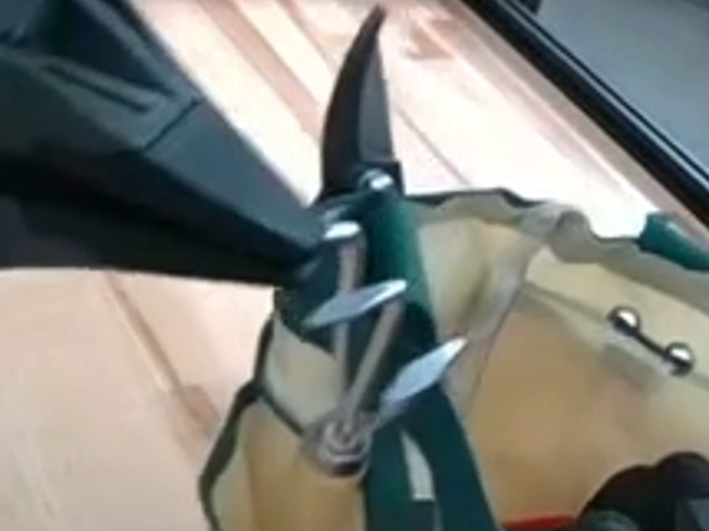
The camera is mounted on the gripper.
Which is nearer to the camera, would you say: the surface at (x=70, y=64) or the surface at (x=506, y=110)? Reply in plain English. Answer: Weighing the surface at (x=70, y=64) against the surface at (x=506, y=110) for camera distance, the nearer is the surface at (x=70, y=64).
Is the surface at (x=275, y=24) nearer to the camera than the surface at (x=196, y=143), or the other way round? Reply in plain English. Answer: In the comparison between the surface at (x=196, y=143) and the surface at (x=275, y=24), the closer to the camera is the surface at (x=196, y=143).
So how far away from us is the surface at (x=647, y=41) in this picture, in cm? Reply in plain English. Answer: In camera coordinates, the surface at (x=647, y=41) has a depth of 315.9 cm.
Depth reading at the surface at (x=502, y=380), in cm? Reply in plain English. Answer: From the viewpoint of this photo, the surface at (x=502, y=380) is 32.3 cm away.
Checking: how far is the surface at (x=314, y=255) from my camera right now, in cm? Reply in plain English. Answer: From the viewpoint of this photo, the surface at (x=314, y=255) is 20.3 cm away.
What is the Euclidean distance between the surface at (x=502, y=380) and the surface at (x=275, y=24), in cm? Reply in plain English. Answer: The straight-line distance between the surface at (x=502, y=380) and the surface at (x=275, y=24) is 42.7 cm.
